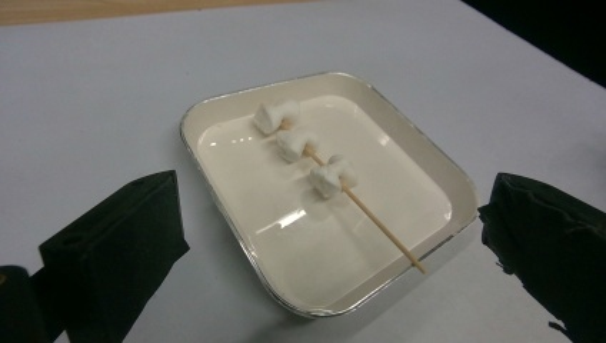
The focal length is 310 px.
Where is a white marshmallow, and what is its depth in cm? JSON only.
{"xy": [285, 110], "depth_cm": 21.3}
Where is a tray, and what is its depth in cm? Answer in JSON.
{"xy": [325, 259], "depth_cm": 16.4}
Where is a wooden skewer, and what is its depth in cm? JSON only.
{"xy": [308, 152], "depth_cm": 20.5}
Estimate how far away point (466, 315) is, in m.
0.163
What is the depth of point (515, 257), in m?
0.074
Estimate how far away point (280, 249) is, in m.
0.163
